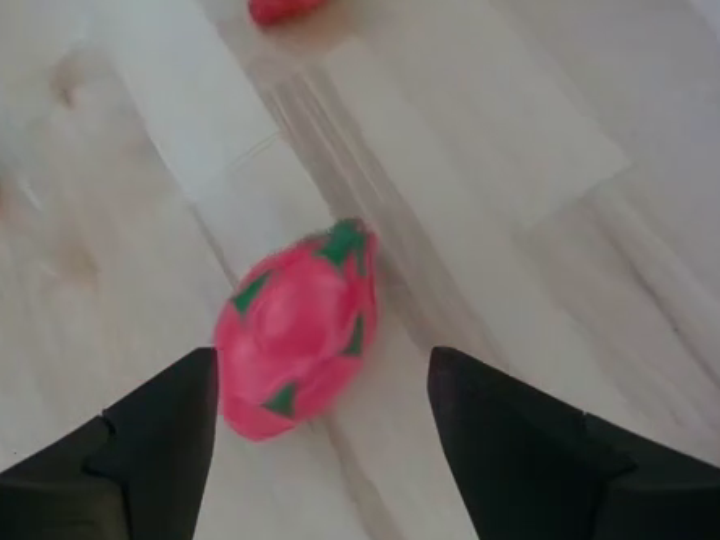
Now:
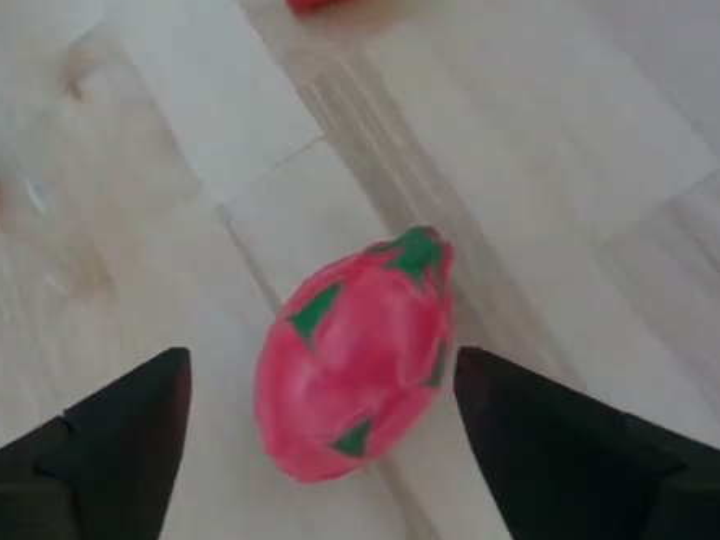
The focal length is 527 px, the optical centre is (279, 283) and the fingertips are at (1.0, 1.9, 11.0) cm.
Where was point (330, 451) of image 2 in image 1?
[268, 413]
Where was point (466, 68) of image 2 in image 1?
[408, 75]
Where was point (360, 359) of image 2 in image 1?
[289, 333]
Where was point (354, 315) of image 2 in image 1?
[288, 295]
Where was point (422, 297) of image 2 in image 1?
[343, 279]
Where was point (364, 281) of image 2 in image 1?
[296, 266]
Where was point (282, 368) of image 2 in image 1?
[228, 341]
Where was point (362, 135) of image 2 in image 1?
[315, 134]
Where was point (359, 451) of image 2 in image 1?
[290, 413]
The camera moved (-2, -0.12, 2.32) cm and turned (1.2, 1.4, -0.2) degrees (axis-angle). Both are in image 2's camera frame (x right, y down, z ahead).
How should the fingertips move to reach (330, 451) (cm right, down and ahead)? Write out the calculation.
Match in image 1: (268, 413)
Lens distortion: small
With the camera's turn undone = (268, 413) rotated by (-1.2, -1.4, 0.2) degrees = (255, 425)
Disparity in x = 255 - 330 = -75 px
Pixels from centre = 255 - 279 = -24 px
Depth = (focal length · move right - pixels from centre · move ahead) / disparity = (527 · (-2) - (-24) · 2.32) / (-75) = (-1054 - (-55.68)) / (-75) = -998.32 / (-75) = 13.3 cm
Right of the camera = (x - centre x) · depth / focal length = (330 - 279) · 13.3 / 527 = 1.3 cm
Down from the camera = (y - centre y) · depth / focal length = (451 - 283) · 13.3 / 527 = 4.2 cm
From the fingertips = (right, down, depth) - fingertips = (1.3, 4.2, 13.3) - (1.0, 1.9, 11.0) = (0.3, 2.3, 2.3) cm
Would closing now pinch that exact spot? no
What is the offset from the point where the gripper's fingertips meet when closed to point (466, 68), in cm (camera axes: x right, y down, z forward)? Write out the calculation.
Match in image 1: (408, 75)
Lens distortion: small
With the camera's turn undone = (408, 75) rotated by (-1.2, -1.4, 0.2) degrees = (394, 89)
Disparity in x = 394 - 466 = -72 px
Pixels from centre = 394 - 279 = 115 px
Depth = (focal length · move right - pixels from centre · move ahead) / disparity = (527 · (-2) - 115 · 2.32) / (-72) = (-1054 - 266.8) / (-72) = -1320.8 / (-72) = 18.3 cm
Right of the camera = (x - centre x) · depth / focal length = (466 - 279) · 18.3 / 527 = 6.5 cm
Down from the camera = (y - centre y) · depth / focal length = (68 - 283) · 18.3 / 527 = -7.5 cm
From the fingertips = (right, down, depth) - fingertips = (6.5, -7.5, 18.3) - (1.0, 1.9, 11.0) = (5.5, -9.4, 7.3) cm
Would closing now pinch that exact spot? no
